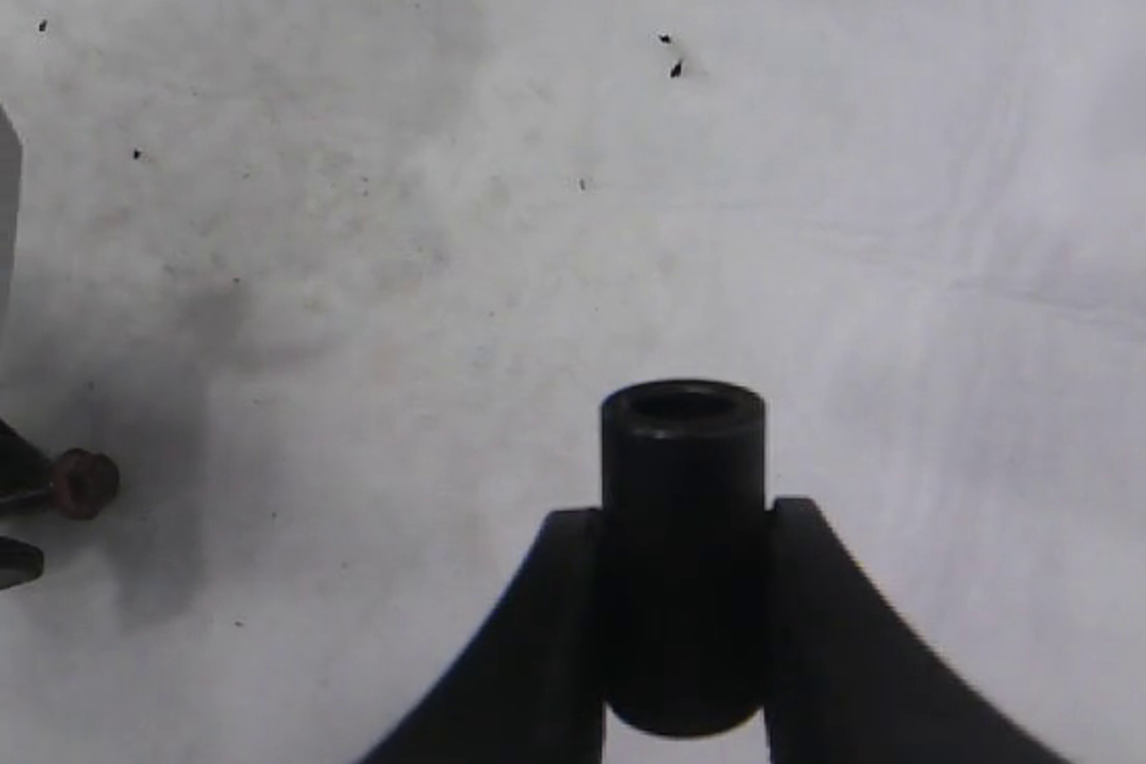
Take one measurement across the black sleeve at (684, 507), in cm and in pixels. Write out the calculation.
Physical size: about 3.6 cm
Endpoints: (684, 380), (684, 733)
Size in pixels = 733 - 380 = 353 px
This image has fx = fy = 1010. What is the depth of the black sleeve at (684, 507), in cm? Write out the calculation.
Distance = focal length * physical size / size in pixels = 1010 * 3.6 / 353 = 10.3 cm
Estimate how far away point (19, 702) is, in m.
0.28
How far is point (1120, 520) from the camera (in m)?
0.27
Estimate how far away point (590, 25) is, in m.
0.30
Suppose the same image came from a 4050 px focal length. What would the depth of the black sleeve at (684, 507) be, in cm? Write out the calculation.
Distance = focal length * physical size / size in pixels = 4050 * 3.6 / 353 = 41.3 cm
